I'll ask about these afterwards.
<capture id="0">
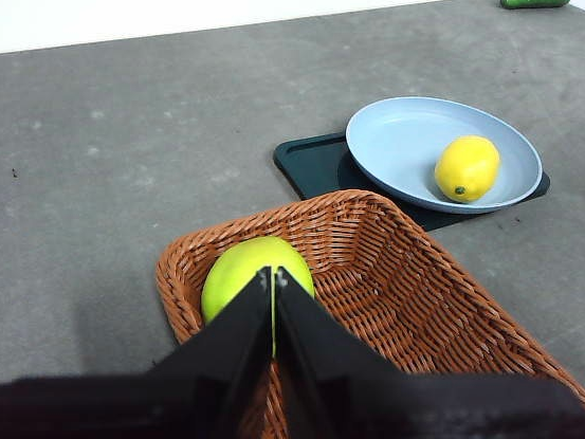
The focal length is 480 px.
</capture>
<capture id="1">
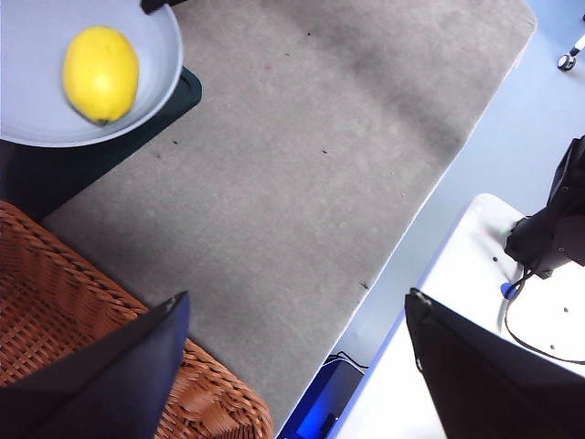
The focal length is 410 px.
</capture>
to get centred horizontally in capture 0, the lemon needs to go left.
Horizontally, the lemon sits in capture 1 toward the left.
